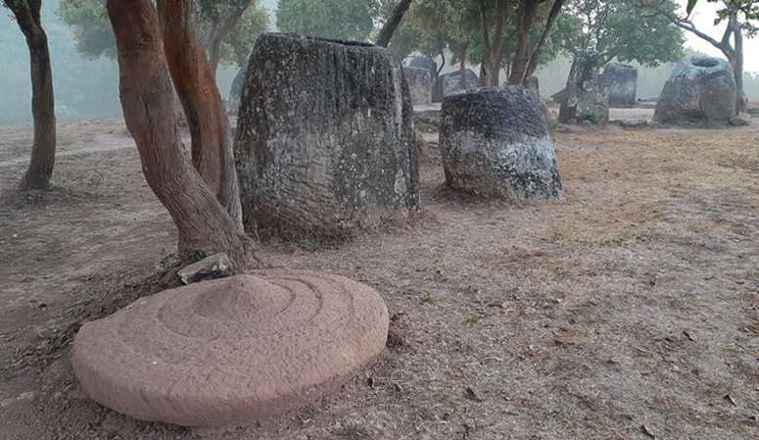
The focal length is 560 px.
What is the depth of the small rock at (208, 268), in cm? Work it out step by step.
Edges: (178, 276), (231, 262)
Real size ≈ 32.7 cm
Size in the image = √((231 - 178)² + (276 - 262)²) = 55 px
Distance from the camera = focal length × real size / size in the image = 560 × 32.7 / 55 = 332.9 cm
